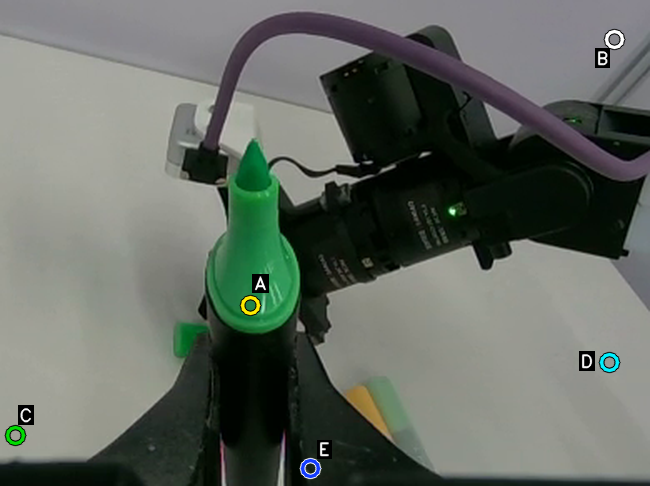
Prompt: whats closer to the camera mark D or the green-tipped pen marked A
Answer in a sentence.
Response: Of mark D and the green-tipped pen marked A, the lower depth value goes to the green-tipped pen marked A.

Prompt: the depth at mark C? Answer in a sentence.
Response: Mark C is at a depth of 345 mm.

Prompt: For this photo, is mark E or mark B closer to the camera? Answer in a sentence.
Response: In this photo, of mark E and mark B, the one closer to the camera is mark E.

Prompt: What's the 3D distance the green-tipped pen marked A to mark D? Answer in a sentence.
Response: distance from the green-tipped pen marked A to mark D is roughly 698 mm

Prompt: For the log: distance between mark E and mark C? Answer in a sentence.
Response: The actual distance between mark E and mark C is close to 329 mm.

